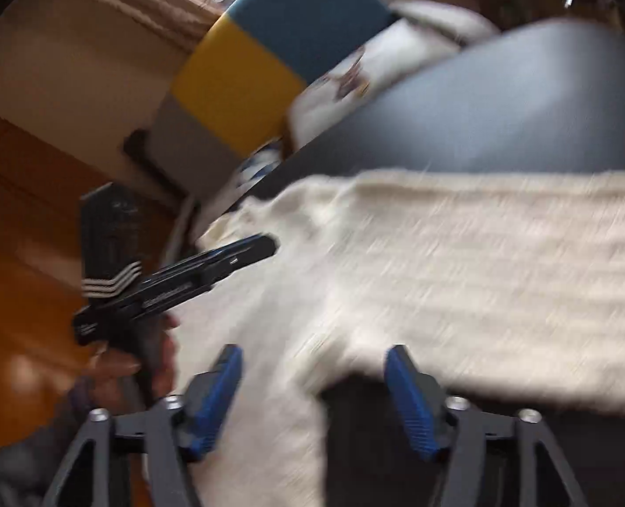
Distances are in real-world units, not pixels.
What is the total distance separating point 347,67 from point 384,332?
682 mm

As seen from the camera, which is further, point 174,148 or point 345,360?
point 174,148

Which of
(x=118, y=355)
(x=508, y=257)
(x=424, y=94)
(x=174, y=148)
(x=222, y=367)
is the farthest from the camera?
(x=174, y=148)

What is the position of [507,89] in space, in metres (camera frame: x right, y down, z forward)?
(0.172, -0.152, 0.160)

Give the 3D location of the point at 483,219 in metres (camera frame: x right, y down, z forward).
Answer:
(0.106, -0.023, 0.144)

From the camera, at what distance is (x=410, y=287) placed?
0.159 metres

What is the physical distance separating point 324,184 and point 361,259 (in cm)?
10.5

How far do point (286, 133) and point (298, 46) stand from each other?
12.90 inches

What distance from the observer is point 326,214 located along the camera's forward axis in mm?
250

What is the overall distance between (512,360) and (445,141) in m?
0.176

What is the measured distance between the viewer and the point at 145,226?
1.435 meters

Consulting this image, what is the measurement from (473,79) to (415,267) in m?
0.213

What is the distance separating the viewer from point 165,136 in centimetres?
98.3

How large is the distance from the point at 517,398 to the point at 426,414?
65 mm

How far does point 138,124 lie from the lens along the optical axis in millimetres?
1069

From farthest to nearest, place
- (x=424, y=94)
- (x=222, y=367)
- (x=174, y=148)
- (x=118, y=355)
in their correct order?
(x=174, y=148) > (x=424, y=94) > (x=118, y=355) > (x=222, y=367)

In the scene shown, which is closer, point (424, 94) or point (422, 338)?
point (422, 338)

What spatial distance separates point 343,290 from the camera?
19.6 centimetres

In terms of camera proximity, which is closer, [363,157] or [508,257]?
[508,257]

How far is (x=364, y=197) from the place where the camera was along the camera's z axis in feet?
0.724

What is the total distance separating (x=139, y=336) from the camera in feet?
0.531

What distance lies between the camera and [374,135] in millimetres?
272

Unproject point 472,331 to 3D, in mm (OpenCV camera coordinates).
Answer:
(84, 40, 120)
